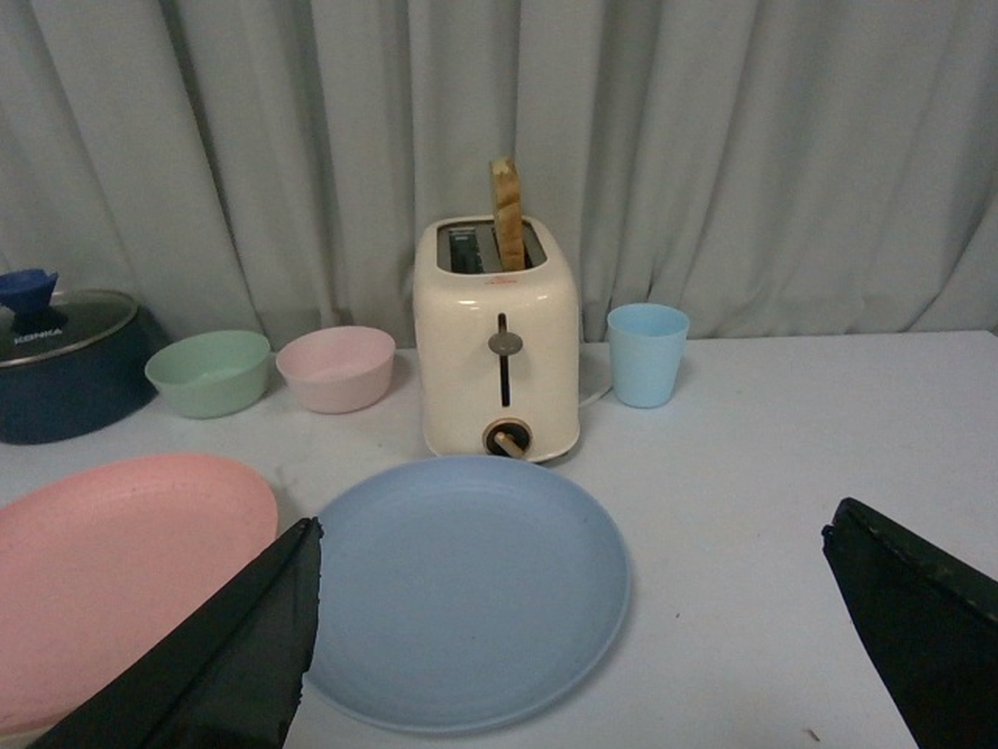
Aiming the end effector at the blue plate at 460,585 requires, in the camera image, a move down.
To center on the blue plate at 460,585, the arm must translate left.
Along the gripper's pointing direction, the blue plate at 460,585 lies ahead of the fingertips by 9 inches.
